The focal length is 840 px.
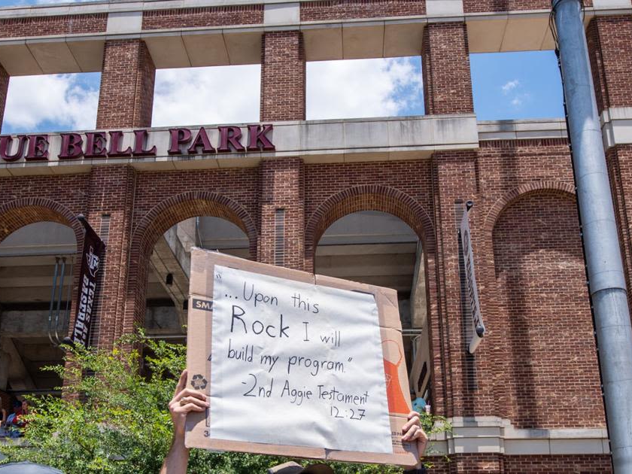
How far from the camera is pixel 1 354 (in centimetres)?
3151

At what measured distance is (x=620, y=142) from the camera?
19.9m

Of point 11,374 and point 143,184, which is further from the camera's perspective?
point 11,374

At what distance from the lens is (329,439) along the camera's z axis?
18.2ft

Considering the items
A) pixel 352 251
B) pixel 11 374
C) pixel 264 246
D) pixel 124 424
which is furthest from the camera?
pixel 11 374

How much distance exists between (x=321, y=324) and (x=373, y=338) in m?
0.41

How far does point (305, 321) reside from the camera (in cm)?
586

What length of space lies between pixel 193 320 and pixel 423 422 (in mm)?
10690

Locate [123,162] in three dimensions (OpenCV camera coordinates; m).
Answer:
(-4.77, -1.85, 20.64)

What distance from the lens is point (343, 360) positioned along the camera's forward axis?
592cm

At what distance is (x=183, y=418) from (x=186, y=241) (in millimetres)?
22886

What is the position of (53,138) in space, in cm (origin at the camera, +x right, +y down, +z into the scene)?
(-662, -247, 2091)

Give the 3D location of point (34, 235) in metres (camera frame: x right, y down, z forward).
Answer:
(-9.42, -0.06, 27.73)

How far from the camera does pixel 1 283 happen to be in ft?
103

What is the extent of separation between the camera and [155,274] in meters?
28.3

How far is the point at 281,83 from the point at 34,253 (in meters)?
11.6

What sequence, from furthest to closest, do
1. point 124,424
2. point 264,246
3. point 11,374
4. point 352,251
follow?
point 11,374
point 352,251
point 264,246
point 124,424

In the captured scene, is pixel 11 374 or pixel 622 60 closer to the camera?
pixel 622 60

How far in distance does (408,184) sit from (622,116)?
5197 mm

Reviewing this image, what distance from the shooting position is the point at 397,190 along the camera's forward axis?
20507 millimetres

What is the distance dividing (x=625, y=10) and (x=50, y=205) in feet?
49.7

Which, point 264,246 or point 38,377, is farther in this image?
point 38,377

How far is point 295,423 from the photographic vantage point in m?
5.44
